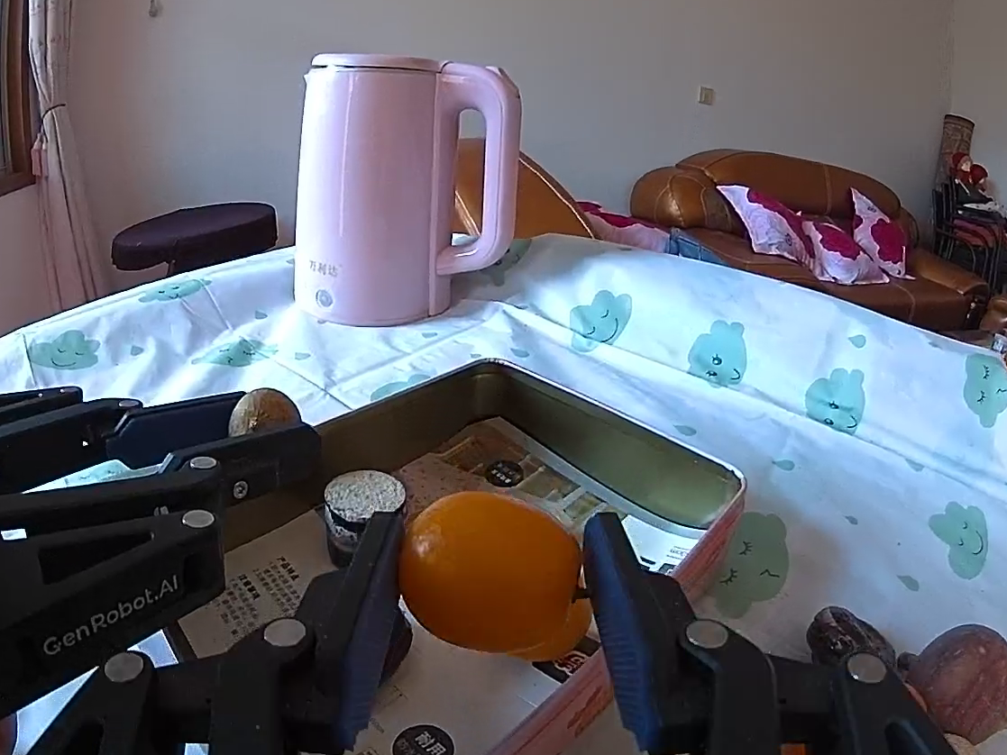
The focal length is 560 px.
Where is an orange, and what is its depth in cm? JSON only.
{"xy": [485, 566], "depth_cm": 10.3}
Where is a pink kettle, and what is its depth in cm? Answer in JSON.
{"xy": [375, 257], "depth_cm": 41.6}
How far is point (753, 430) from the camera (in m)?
0.313
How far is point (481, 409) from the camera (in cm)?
29.8
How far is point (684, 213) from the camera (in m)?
2.171
